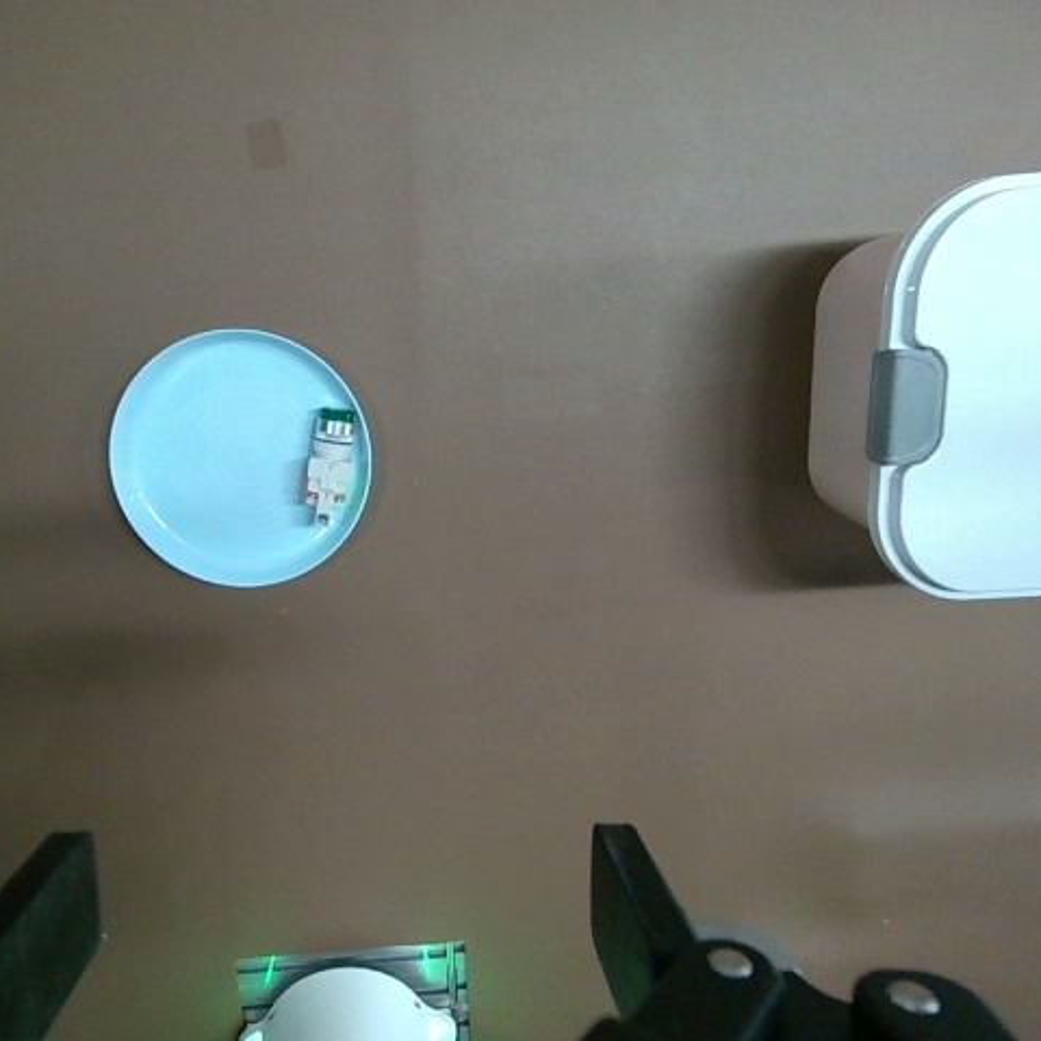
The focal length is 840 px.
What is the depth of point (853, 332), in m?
0.512
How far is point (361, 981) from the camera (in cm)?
70.7
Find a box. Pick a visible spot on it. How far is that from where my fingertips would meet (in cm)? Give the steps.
Where the fingertips would meet: at (349, 846), depth ≈ 16.4 cm
Box: at (1003, 393), depth ≈ 46.4 cm
Ahead = object depth - fingertip depth = 46.4 - 16.4 = 30.0 cm
Right of the fingertips ≈ 34.5 cm
Down from the fingertips ≈ -13.8 cm
Straight-line distance = sqrt(ahead^2 + right^2 + down^2) = sqrt(30.0^2 + 34.5^2 + (-13.8)^2) = 47.8 cm
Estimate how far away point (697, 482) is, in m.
0.628
